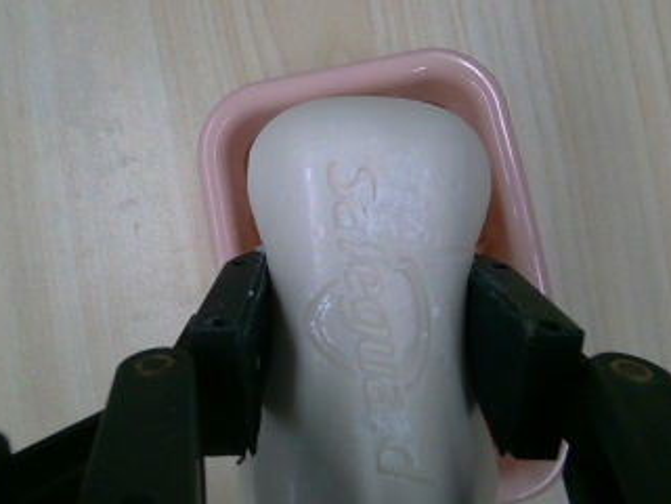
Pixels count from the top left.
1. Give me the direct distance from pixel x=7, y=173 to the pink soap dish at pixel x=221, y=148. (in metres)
0.089 metres
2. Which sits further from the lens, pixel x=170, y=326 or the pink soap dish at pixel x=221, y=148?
Pixel x=170, y=326
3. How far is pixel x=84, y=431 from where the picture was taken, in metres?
0.064 metres
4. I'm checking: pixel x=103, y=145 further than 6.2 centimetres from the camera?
Yes
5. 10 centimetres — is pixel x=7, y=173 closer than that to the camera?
No
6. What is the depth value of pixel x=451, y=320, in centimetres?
8.1 centimetres
